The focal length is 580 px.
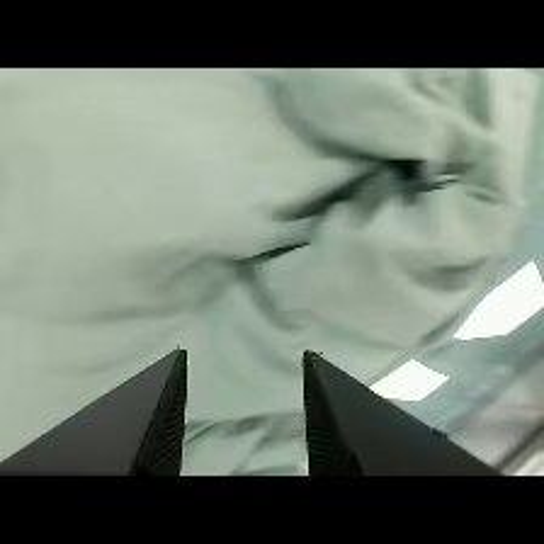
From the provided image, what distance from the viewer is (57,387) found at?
37.0 cm

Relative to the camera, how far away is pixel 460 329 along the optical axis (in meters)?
0.494

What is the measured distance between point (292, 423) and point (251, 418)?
0.110 feet

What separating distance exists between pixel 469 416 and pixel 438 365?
0.058m

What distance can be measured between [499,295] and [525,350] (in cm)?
6.1

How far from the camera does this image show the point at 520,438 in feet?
1.721

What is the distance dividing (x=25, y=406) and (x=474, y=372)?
0.360 metres

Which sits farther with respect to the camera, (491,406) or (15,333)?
(491,406)

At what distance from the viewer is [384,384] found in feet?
1.538

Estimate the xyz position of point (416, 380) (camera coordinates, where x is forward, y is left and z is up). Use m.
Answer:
(0.480, -0.134, -0.081)

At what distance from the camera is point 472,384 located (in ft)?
1.648

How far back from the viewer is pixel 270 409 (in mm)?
429

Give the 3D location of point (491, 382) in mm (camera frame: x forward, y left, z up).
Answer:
(510, -208, -88)

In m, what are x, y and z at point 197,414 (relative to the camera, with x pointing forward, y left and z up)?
(0.410, 0.039, -0.093)

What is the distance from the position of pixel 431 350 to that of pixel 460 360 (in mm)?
33

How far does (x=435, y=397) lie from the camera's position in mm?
489

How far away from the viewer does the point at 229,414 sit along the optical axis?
41.9 cm

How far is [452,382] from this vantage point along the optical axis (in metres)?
0.495
